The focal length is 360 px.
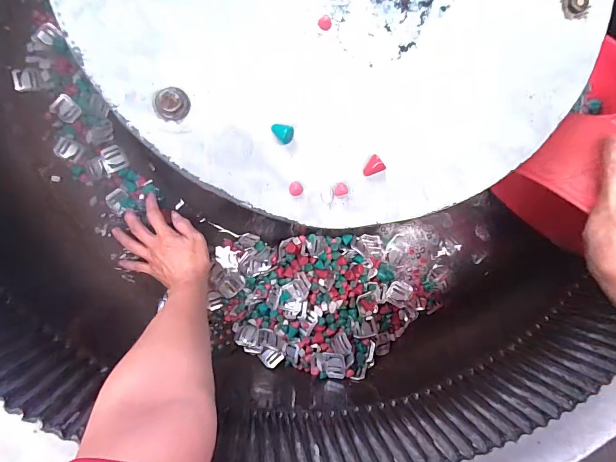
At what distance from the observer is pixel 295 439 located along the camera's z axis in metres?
0.36

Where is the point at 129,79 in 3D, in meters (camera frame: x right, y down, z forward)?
(-0.126, -0.107, 0.255)

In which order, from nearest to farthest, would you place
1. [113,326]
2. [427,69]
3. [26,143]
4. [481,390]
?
[427,69], [481,390], [113,326], [26,143]

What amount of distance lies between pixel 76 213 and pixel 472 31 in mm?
522

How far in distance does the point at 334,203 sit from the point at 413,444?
0.809 ft

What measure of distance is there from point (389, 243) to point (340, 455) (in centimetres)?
30.1

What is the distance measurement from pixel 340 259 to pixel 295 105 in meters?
0.29

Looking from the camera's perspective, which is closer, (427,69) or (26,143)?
(427,69)

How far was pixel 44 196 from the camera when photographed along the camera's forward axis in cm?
48.3

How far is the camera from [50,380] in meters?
0.31

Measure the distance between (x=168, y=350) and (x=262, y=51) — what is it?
24.8cm

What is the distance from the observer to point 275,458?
32.6 cm

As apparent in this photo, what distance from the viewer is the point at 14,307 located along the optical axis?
1.188 ft

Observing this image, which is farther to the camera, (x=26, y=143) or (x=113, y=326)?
(x=26, y=143)

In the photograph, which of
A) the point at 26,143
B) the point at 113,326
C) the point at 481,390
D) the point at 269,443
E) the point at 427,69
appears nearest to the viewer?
the point at 427,69

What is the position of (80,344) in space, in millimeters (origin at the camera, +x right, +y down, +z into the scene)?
(-243, 121, 386)

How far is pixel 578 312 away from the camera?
42.1 cm

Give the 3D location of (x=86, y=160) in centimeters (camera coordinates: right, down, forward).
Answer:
(-32.1, -10.2, 52.5)

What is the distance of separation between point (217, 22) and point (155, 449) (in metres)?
0.29

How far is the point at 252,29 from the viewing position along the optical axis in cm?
27.1

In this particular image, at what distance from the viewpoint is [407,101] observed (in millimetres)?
287

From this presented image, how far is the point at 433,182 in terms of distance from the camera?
0.945 feet

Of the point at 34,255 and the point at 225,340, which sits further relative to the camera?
the point at 225,340
